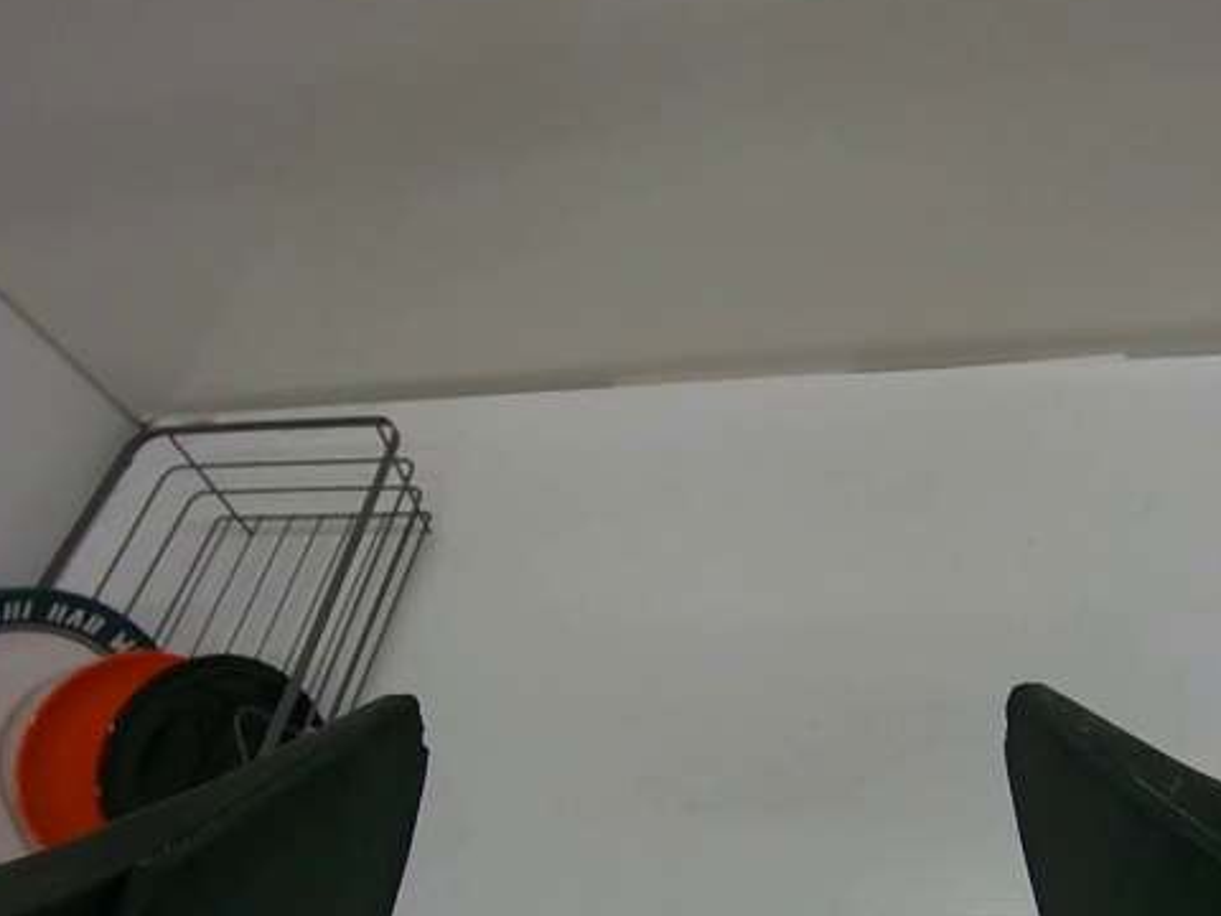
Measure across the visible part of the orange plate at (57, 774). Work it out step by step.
Physical span ≈ 11.9 cm
Opposite edges: (33, 840), (123, 654)
Span in pixels = √((123 − 33)² + (840 − 654)²) = 207 px
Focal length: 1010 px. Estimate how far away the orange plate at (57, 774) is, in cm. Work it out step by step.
Distance from the camera = focal length × physical span ÷ span in pixels = 1010 × 11.9 ÷ 207 = 58.1 cm
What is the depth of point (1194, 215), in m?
0.66
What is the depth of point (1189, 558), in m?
0.65
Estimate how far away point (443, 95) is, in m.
0.66
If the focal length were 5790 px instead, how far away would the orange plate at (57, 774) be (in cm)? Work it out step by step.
Distance from the camera = focal length × physical span ÷ span in pixels = 5790 × 11.9 ÷ 207 = 332.9 cm
